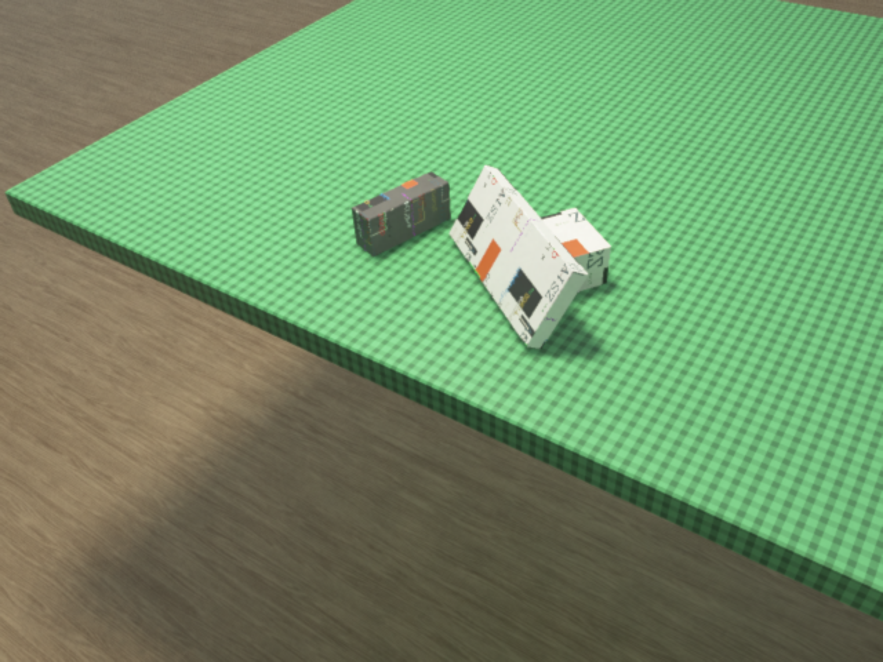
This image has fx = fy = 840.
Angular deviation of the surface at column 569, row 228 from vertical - 90 degrees
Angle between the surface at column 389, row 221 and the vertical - 0 degrees
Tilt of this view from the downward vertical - 48 degrees
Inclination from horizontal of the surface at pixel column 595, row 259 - 90 degrees
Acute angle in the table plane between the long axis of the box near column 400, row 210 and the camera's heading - 54 degrees
